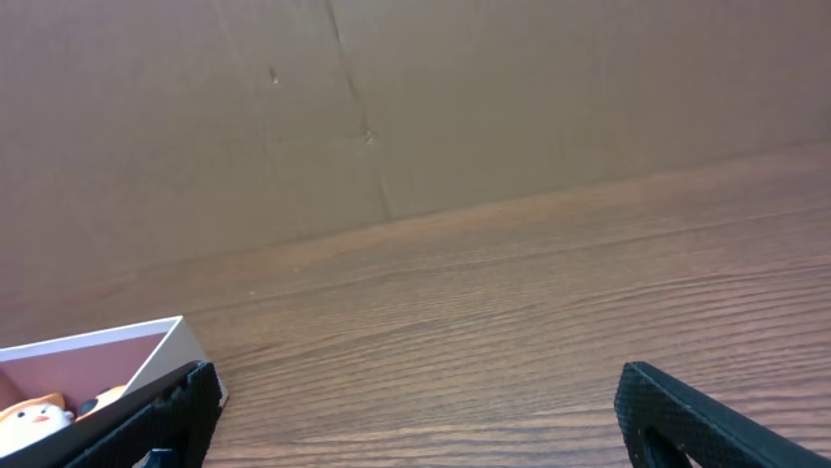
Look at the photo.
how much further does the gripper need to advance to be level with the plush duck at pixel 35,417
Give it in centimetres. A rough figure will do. 18 cm.
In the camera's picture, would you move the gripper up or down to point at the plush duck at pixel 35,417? Down.
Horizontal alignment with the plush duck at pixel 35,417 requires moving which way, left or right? Left.
